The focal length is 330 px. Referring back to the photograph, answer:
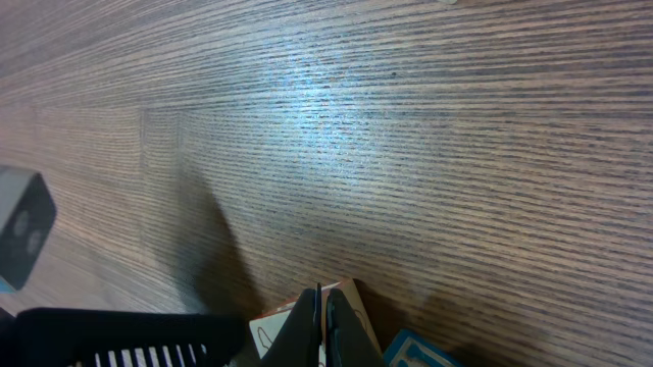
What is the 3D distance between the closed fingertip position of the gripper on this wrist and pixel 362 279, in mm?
30

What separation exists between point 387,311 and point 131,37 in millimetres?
204

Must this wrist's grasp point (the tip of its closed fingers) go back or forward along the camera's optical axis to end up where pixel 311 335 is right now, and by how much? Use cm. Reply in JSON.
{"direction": "back", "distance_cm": 2.8}

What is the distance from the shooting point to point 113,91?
20.7 centimetres

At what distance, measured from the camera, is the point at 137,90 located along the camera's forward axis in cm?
19.3

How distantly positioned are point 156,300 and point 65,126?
0.156 meters

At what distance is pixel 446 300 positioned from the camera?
0.106 meters

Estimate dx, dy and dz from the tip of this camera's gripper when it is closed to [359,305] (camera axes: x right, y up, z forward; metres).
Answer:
(0.013, -0.010, 0.025)

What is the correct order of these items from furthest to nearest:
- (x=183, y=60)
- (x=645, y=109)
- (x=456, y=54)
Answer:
(x=183, y=60), (x=456, y=54), (x=645, y=109)

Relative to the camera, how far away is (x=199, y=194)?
16.8cm

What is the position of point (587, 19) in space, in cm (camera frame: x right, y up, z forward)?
(6.7, 4.1, 8.3)

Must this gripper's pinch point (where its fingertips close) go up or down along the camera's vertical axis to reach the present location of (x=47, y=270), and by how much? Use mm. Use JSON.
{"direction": "down", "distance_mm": 41}

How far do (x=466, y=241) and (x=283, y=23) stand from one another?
107 mm

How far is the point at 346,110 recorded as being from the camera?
121 millimetres

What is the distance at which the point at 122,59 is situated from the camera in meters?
0.199

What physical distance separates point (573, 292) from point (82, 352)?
0.155 m

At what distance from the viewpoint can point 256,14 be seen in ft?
0.463

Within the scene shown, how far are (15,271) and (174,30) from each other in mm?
133

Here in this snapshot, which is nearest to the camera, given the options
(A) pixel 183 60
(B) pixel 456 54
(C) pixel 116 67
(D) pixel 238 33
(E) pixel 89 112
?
(B) pixel 456 54

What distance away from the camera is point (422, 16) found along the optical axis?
105 millimetres

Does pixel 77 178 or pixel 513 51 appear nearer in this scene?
pixel 513 51

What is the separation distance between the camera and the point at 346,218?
0.405 ft

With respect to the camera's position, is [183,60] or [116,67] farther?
[116,67]

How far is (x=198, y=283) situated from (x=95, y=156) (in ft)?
0.415

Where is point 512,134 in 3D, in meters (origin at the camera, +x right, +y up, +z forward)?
(0.054, 0.014, 0.094)

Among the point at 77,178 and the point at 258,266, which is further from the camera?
the point at 77,178

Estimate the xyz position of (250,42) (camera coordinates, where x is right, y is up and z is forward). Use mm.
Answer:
(-32, 61, 144)
